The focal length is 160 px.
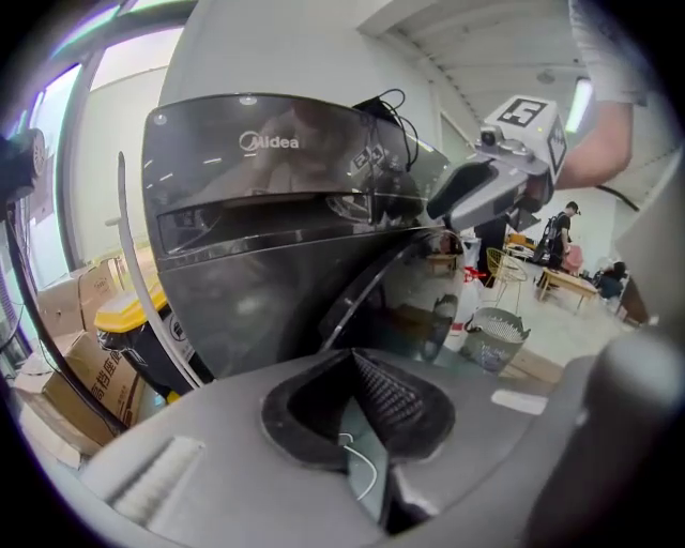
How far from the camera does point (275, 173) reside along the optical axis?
0.339ft

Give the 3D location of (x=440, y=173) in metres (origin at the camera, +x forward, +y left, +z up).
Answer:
(0.216, -0.157, 0.164)

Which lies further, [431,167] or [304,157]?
[431,167]

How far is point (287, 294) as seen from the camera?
14.2cm

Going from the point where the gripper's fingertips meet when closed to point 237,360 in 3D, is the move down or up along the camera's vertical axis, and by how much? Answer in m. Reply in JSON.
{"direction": "down", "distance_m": 0.034}

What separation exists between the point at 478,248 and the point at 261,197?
1961 millimetres

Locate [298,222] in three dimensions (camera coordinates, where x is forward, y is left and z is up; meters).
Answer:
(0.125, 0.038, 0.042)

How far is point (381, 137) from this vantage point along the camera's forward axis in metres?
0.138

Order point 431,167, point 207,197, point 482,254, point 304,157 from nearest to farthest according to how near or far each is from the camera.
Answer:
point 207,197 → point 304,157 → point 431,167 → point 482,254

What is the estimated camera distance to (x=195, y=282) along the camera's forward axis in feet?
0.313

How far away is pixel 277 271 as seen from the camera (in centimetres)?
12.9

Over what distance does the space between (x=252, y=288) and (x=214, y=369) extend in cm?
10.1

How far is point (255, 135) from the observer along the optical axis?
86 mm

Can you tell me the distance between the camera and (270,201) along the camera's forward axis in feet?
0.357

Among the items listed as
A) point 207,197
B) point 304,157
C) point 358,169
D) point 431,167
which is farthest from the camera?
point 431,167

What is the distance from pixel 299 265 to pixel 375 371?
0.334 ft

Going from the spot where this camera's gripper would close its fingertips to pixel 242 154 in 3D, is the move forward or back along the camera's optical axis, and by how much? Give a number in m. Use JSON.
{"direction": "back", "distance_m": 0.024}

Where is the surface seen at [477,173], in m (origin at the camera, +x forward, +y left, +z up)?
(0.144, -0.162, 0.122)

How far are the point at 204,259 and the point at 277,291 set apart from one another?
6.4 cm

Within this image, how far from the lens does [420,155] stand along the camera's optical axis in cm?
17.8

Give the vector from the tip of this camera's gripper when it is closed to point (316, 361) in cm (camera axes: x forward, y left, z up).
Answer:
(-2.2, 2.5, 0.1)

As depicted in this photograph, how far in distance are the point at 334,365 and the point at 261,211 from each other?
11.8 centimetres

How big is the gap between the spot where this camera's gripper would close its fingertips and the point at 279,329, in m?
0.082

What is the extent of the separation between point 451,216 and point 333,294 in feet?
0.475

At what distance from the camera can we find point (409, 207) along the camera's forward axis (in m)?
0.191

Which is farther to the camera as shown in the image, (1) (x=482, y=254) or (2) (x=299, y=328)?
(1) (x=482, y=254)

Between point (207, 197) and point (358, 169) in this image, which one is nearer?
point (207, 197)
